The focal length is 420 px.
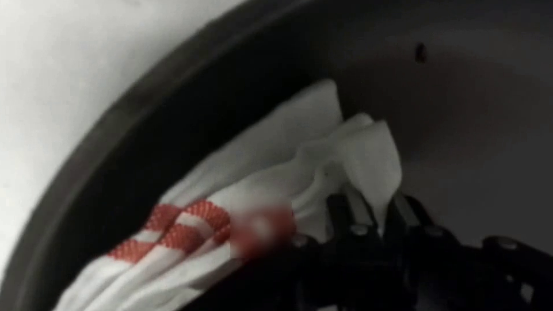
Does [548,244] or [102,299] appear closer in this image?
[102,299]

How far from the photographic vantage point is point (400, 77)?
0.16 metres

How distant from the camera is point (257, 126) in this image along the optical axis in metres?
0.16

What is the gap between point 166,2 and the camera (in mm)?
145

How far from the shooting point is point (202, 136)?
161 millimetres

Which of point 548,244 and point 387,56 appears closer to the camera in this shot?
point 387,56

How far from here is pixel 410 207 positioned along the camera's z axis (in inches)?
5.81

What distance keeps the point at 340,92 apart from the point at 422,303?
82 millimetres

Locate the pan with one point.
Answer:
[164,108]

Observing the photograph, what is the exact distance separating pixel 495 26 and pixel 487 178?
6.8 cm

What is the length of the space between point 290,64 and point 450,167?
0.282 ft

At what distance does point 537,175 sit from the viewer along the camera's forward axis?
190mm

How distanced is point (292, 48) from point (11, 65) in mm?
95

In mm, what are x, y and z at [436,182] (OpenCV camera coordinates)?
(71, 12, 185)

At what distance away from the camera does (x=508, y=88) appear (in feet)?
0.56

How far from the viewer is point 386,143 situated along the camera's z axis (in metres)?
0.16

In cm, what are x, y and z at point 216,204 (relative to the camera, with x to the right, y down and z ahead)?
(-2.2, 1.9, 15.9)

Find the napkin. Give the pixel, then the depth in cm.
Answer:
(279, 160), 16.4 cm
